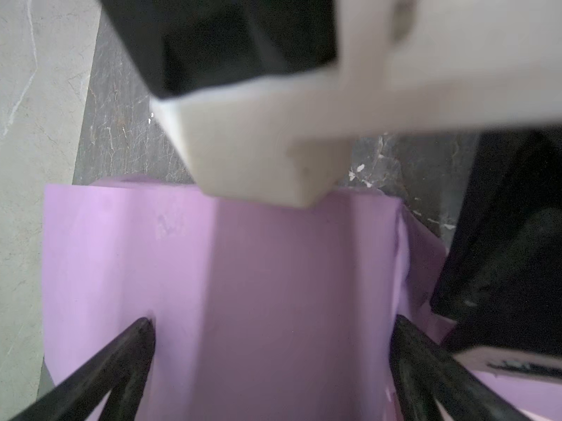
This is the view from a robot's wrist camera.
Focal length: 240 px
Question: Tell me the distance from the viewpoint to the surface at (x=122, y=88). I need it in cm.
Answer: 29.0 centimetres

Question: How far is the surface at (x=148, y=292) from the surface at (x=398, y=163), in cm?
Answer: 13.0 centimetres

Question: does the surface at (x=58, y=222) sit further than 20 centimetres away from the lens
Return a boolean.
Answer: false

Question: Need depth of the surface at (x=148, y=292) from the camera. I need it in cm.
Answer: 10.0 centimetres

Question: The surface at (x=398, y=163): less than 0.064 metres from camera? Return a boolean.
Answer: false

